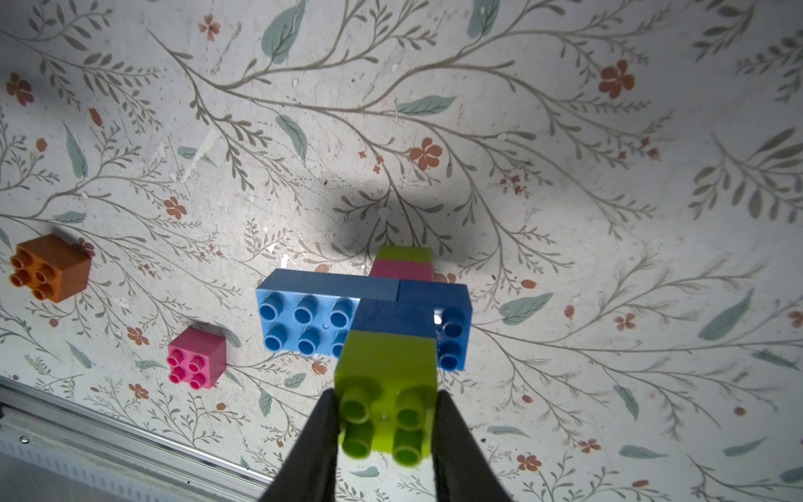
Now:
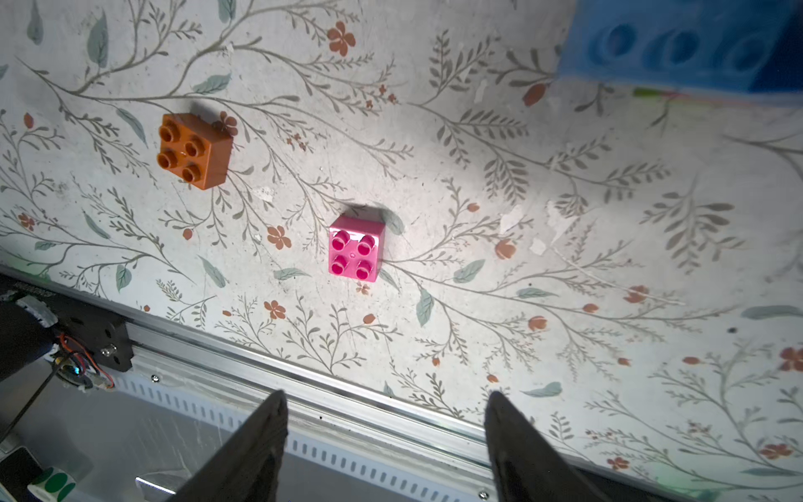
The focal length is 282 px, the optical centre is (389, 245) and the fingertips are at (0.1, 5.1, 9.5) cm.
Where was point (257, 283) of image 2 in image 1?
[120, 368]
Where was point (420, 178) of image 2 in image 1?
[248, 310]
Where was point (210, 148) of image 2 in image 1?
[61, 274]
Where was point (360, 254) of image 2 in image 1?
[191, 370]
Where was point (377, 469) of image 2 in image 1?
out of view
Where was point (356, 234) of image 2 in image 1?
[190, 353]
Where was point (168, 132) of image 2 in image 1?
[18, 262]
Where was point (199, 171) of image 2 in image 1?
[51, 290]
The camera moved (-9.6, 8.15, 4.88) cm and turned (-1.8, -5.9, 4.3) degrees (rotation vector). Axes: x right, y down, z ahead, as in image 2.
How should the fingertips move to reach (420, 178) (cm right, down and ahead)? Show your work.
Same point in image 1: (248, 310)
Lens distortion: small
Without the rotation = (248, 310) rotated by (1.8, 5.9, -4.3) degrees = (288, 307)
Parallax in x = 288 - 420 = -132 px
Pixels from centre = 288 - 389 = -101 px
Depth = (focal length * move right - pixels from centre * move ahead) / parallax = (282 * (-9.6) - (-101) * 4.88) / (-132) = (-2707.2 - (-492.88)) / (-132) = -2214.32 / (-132) = 16.8 cm
Right of the camera ~ 1.8 cm
Down from the camera ~ -3.8 cm
From the fingertips = (right, down, depth) - fingertips = (1.8, -3.8, 16.8) - (0.1, 5.1, 9.5) = (1.7, -8.9, 7.3) cm
Between the fingers? no
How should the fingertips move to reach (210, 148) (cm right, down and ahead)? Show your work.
Same point in image 1: (61, 274)
Lens distortion: small
Without the rotation = (61, 274) rotated by (1.8, 5.9, -4.3) degrees = (126, 283)
Parallax in y = 283 - 148 = 135 px
Pixels from centre = 283 - 245 = 38 px
Depth = (focal length * move down - pixels from centre * move ahead) / parallax = (282 * 8.15 - 38 * 4.88) / 135 = (2298.3 - 185.44) / 135 = 2112.86 / 135 = 15.7 cm
Right of the camera ~ -10.0 cm
Down from the camera ~ -5.1 cm
From the fingertips = (right, down, depth) - fingertips = (-10.0, -5.1, 15.7) - (0.1, 5.1, 9.5) = (-10.1, -10.2, 6.2) cm
Between the fingers? no
